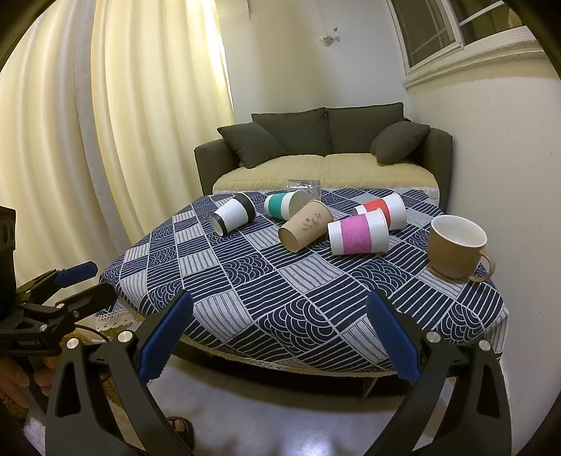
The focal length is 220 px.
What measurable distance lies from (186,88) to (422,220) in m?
1.55

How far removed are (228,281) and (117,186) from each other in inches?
34.26

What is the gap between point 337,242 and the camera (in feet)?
1.07

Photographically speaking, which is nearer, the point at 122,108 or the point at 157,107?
the point at 122,108

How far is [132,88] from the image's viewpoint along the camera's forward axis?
74.5cm

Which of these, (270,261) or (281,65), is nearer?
(270,261)

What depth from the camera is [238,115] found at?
5.274 feet

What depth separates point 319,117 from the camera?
4.293ft

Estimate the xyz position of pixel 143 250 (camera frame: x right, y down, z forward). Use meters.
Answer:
(-0.340, 0.044, 0.472)

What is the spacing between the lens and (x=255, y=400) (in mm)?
473

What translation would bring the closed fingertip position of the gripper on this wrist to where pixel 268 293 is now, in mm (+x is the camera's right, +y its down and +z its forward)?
(-14, 49, 168)

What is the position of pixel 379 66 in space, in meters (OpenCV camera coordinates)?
(0.738, -1.206, 1.071)

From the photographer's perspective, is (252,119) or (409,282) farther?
(252,119)

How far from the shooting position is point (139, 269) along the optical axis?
1.280 ft

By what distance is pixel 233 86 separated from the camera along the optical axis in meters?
1.49

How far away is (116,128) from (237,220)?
885 mm

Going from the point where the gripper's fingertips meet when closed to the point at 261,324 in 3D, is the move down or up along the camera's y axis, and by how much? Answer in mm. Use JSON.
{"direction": "down", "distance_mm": 79}

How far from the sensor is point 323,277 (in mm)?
305

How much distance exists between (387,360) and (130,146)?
124.8cm

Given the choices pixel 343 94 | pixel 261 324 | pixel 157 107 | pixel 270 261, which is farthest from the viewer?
pixel 343 94

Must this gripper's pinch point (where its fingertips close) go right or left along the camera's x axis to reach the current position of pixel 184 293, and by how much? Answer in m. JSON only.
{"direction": "left", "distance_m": 0.050}

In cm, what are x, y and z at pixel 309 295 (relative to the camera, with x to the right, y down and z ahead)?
(4.2, 8.2, 27.7)

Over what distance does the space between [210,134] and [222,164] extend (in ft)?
1.72

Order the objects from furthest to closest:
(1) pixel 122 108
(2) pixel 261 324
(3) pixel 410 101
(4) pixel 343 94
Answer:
(4) pixel 343 94 → (3) pixel 410 101 → (1) pixel 122 108 → (2) pixel 261 324

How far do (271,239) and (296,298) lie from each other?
181 millimetres

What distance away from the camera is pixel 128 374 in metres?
0.05

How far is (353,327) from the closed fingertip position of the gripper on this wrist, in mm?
148
